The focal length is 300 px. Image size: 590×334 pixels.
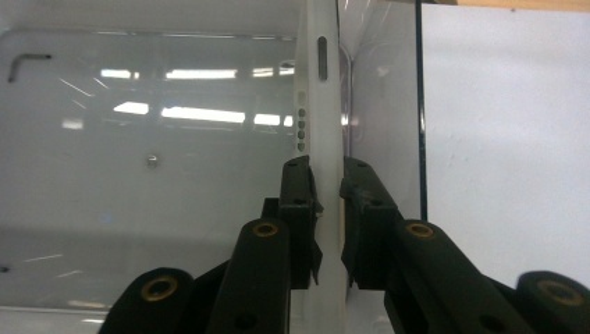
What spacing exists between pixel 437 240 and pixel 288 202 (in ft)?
0.121

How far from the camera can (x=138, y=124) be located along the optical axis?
0.179 m

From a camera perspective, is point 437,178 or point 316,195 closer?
point 316,195

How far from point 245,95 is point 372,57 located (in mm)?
81

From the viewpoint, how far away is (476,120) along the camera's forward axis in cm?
17.8

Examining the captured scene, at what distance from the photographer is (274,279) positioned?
0.187 ft

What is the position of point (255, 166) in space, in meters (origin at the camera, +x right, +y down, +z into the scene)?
(-0.023, 0.000, 0.175)

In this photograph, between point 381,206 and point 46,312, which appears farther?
point 46,312

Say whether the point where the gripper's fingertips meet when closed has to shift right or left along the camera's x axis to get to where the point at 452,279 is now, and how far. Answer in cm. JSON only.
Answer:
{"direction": "right", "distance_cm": 2.1}

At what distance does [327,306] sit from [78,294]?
0.485 feet

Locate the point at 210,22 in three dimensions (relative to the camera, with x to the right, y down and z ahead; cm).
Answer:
(-5.3, -9.0, 18.9)

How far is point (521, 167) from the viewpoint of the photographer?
174mm

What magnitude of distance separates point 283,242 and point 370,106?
5.27 inches

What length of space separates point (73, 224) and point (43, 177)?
34 millimetres

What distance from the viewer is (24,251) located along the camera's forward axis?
168mm

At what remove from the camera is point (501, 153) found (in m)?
0.175

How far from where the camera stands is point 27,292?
0.164 m

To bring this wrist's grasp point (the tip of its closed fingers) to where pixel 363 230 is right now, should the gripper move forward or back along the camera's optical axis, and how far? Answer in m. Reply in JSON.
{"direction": "back", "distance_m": 0.036}

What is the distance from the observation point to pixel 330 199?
93mm

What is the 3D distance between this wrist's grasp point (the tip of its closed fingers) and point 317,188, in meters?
0.019

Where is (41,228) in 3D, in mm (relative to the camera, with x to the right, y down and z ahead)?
(-143, 35, 170)

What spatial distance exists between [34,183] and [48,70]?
0.070 metres

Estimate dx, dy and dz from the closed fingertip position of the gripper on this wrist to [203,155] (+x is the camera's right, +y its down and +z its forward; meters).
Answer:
(-0.061, -0.013, 0.063)

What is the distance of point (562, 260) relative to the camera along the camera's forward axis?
16.5 centimetres

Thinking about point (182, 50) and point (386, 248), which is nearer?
point (386, 248)
